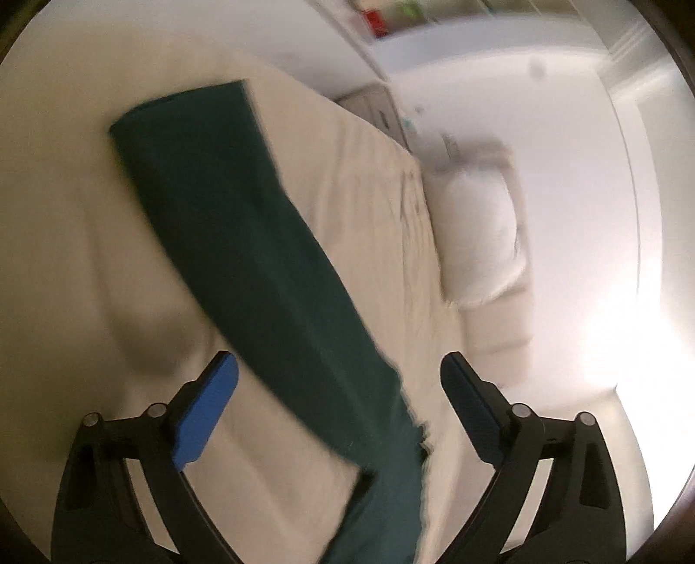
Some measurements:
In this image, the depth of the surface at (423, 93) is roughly 1.33 metres.
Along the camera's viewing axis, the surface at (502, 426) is 0.06 metres out.
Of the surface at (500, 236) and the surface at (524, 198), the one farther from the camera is the surface at (524, 198).
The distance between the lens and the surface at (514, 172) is 1.42 metres.
